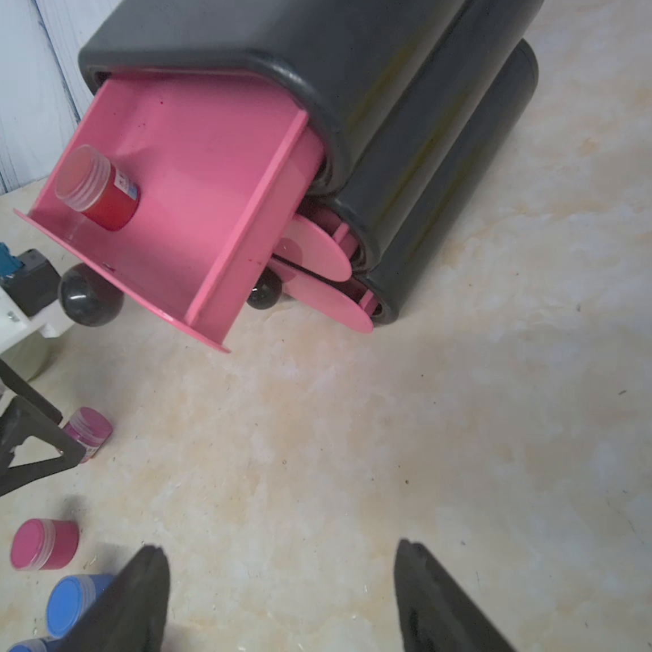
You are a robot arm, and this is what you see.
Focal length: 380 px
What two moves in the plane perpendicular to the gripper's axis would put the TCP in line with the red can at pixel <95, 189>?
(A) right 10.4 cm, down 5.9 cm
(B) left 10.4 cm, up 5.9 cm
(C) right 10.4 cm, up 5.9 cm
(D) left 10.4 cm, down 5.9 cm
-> B
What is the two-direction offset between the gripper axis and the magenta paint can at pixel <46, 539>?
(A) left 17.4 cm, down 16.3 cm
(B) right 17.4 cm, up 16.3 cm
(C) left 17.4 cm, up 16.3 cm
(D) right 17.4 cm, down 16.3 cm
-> A
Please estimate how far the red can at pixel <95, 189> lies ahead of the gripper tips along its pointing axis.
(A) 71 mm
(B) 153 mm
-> B
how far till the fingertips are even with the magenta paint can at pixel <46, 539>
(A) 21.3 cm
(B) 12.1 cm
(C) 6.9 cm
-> B
